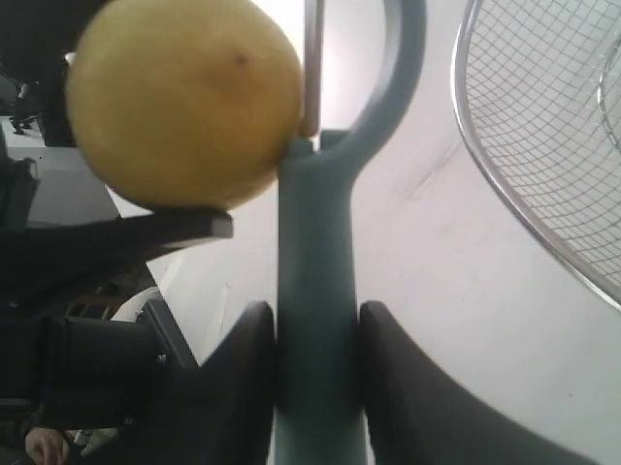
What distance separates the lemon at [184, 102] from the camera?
98 millimetres.

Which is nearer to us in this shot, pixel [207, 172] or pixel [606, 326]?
Pixel [207, 172].

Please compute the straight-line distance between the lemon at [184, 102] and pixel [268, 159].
23 millimetres.

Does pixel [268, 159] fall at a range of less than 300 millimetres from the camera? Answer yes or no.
Yes.

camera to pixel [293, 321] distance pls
102 millimetres.

